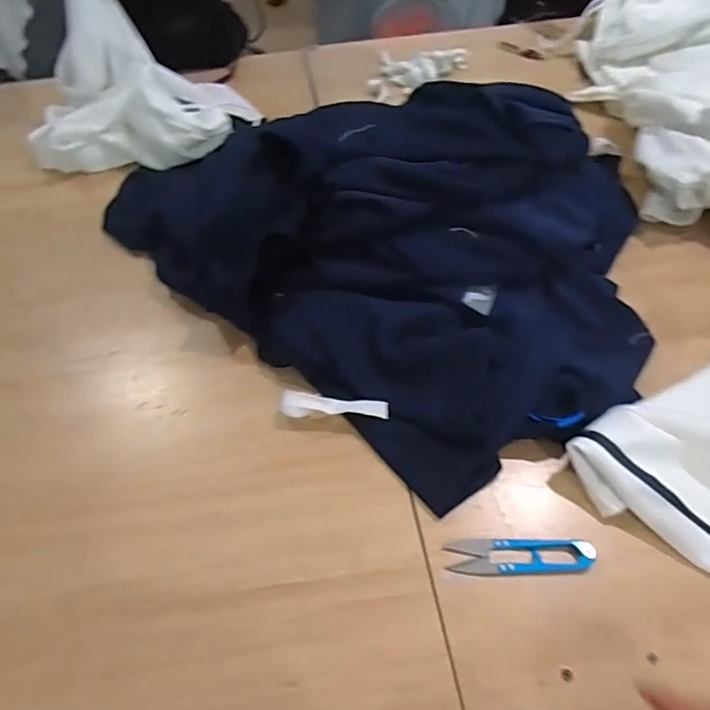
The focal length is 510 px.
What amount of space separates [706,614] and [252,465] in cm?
39.4

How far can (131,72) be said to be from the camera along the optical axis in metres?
0.781

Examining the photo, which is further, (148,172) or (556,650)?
(148,172)

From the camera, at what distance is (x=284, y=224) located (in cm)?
52.4

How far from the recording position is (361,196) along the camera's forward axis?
0.521m

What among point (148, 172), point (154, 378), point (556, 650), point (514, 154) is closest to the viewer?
point (556, 650)

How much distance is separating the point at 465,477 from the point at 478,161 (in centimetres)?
30.1

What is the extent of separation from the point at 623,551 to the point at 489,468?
0.407 ft

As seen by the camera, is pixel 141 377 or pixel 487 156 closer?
pixel 487 156

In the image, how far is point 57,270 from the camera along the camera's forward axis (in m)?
0.659

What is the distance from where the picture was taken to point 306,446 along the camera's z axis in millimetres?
507

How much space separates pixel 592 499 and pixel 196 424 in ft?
1.252

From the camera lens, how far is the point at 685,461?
1.448 ft

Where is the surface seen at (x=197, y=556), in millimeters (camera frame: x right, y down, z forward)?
(-136, 174, 445)

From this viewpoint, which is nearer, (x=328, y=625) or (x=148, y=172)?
(x=328, y=625)

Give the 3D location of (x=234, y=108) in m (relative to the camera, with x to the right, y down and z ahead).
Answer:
(-0.190, -0.388, 0.798)

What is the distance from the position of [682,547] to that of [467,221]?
336 mm

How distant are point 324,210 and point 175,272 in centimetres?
19.8

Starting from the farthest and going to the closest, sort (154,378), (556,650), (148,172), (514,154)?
1. (148,172)
2. (154,378)
3. (514,154)
4. (556,650)

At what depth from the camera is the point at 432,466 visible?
0.482 metres

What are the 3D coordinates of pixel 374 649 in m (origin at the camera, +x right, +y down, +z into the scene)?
(0.015, 0.231, 0.409)

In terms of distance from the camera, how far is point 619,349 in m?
0.541

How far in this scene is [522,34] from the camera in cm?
100.3
